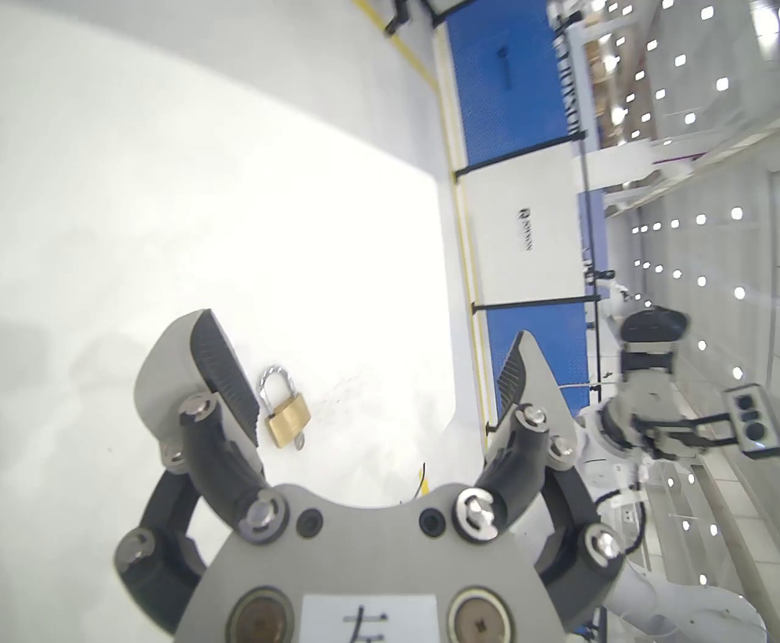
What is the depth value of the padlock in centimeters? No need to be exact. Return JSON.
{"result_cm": 29}
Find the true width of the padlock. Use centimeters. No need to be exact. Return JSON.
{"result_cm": 4}
